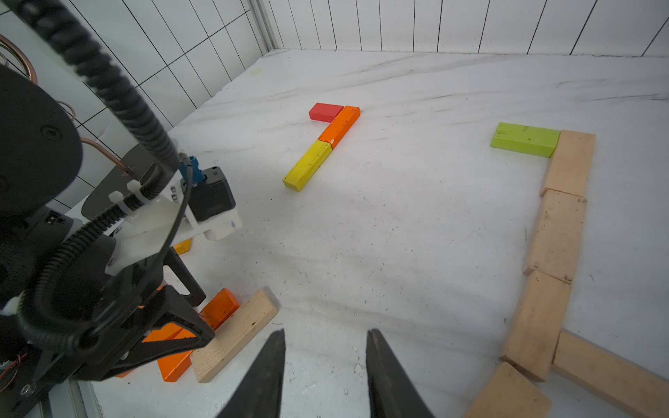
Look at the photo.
**How would the gripper need to translate, in its own coordinates, for its tips to touch the orange block at (335, 131)?**
It needs 1.4 cm to the right, 2.2 cm up and 32.8 cm forward.

**quick check: the yellow block at (298, 176) left or right of the tool tip**
Easy: left.

**how far do I still have to push forward to be even with the green block at (528, 140)**
It's 21.7 cm.

**sideways and vertical correction to aim the gripper at the plain beech-coloured rectangular wooden block at (528, 350)?**
14.7 cm to the right and 7.4 cm down.

**Find how much the green block at (528, 140) is above or below the end effector axis, per the wrist camera.**
Nudge it 3.2 cm up.

**Please report the left/right offset of the green block at (528, 140) from the gripper.**
Estimate: 23.5 cm to the right.

**In the direction the gripper is pointing, how far off is the plain beech-coloured rectangular wooden block at (528, 350)?**
Around 4.8 cm forward.

